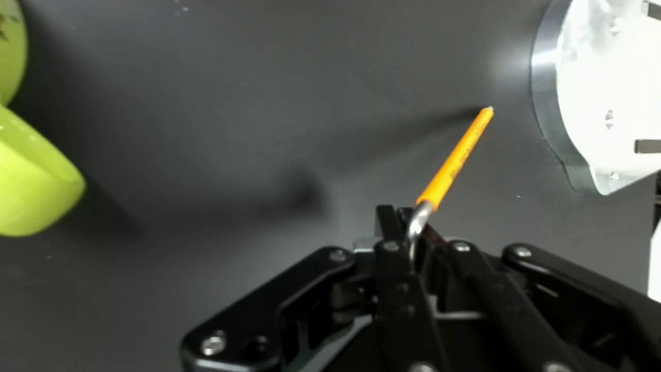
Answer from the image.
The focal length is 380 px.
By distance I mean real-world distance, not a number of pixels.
How far does point column 144, row 355 sit from point column 64, row 71? 12.2 centimetres
Between point column 388, row 304 and point column 64, row 71, how much farther out is the latter? 5.2 centimetres
Depth reading at point column 5, row 176? 7.9 centimetres
From the camera, how far is point column 47, row 16? 13.9 centimetres
What's the camera's distance to point column 391, row 134? 21.9 centimetres
What distance is point column 144, row 355 from the camera at? 16.7 centimetres
Estimate the camera's range to point column 152, row 322. 16.7 centimetres
What is the Euclidean distance between point column 388, row 304 and point column 391, row 134? 14.2 centimetres
